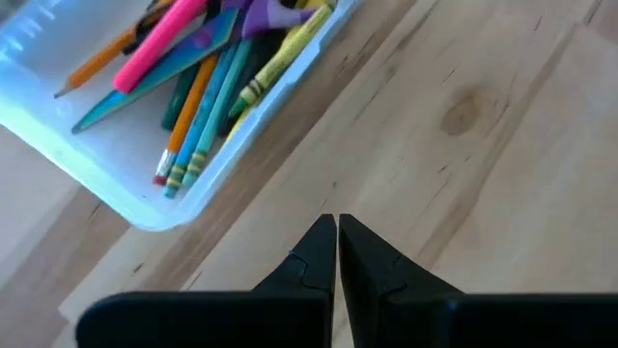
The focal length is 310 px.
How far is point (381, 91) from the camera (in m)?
0.19
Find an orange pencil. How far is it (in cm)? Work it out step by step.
Position in the image: (207, 67)
Opposite edges: (157, 184), (212, 54)
Size in the image = √((212 - 157)² + (184 - 54)²) = 141 px
Real size ≈ 8.1 cm
Depth = focal length × real size / size in the image = 310 × 8.1 / 141 = 17.8 cm
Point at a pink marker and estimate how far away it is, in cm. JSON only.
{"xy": [140, 64], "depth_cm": 17.0}
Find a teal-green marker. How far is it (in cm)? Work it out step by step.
Position in the image: (219, 109)
Opposite edges: (187, 186), (249, 39)
Size in the image = √((249 - 187)² + (186 - 39)²) = 160 px
Real size ≈ 9.3 cm
Depth = focal length × real size / size in the image = 310 × 9.3 / 160 = 18.0 cm
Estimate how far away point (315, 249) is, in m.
0.08
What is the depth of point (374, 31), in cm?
20.1
